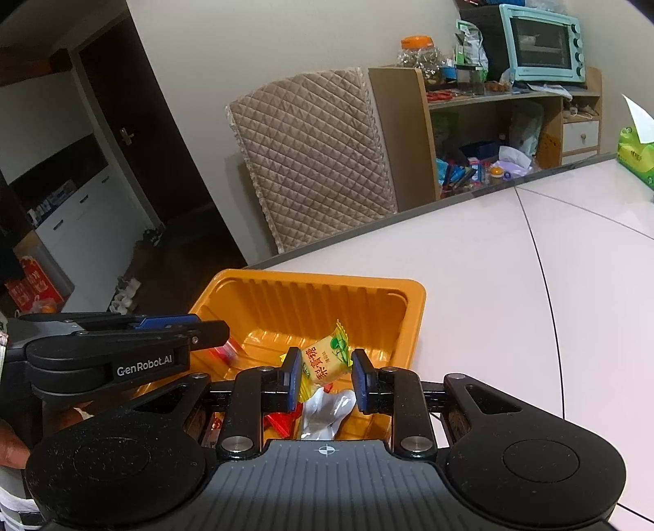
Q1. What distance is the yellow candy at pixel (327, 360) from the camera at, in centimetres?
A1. 14.2 cm

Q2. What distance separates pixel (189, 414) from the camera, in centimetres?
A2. 6.6 cm

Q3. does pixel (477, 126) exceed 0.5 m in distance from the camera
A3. yes

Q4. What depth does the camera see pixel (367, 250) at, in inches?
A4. 15.2 in

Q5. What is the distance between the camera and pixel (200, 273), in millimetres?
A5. 1884 mm

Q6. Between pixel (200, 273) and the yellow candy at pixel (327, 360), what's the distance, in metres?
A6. 1.933 m

